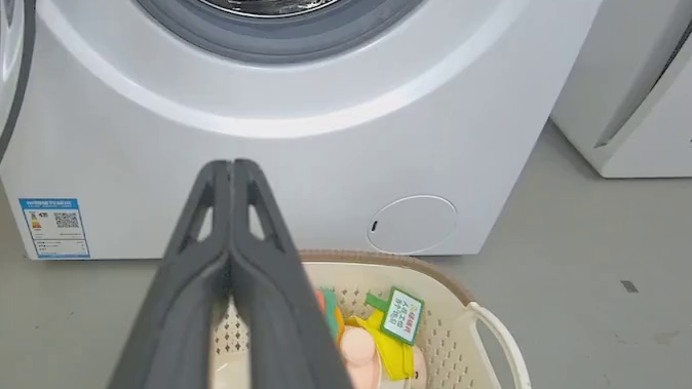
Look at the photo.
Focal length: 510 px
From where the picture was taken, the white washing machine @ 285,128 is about 546mm away.
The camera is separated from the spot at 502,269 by 789mm.
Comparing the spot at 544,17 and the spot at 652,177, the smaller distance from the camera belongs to the spot at 544,17.
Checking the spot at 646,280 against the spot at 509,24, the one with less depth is the spot at 509,24.
